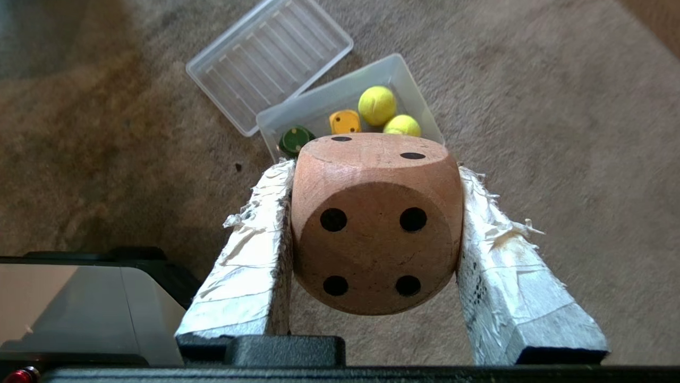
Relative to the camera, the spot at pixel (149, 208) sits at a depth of 625 mm.
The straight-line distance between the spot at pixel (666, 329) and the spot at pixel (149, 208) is 961 mm.
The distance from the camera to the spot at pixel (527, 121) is 641 mm.
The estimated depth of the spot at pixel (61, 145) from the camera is 638 mm.
